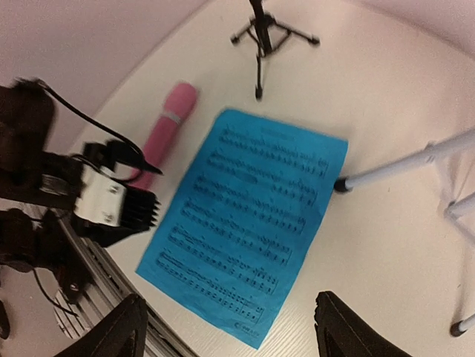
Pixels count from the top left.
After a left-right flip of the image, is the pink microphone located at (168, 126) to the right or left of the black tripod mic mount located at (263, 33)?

right

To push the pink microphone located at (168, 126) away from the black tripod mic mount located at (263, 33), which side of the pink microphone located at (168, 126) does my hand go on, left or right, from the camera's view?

right

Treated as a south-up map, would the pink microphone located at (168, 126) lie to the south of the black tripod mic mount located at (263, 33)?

no

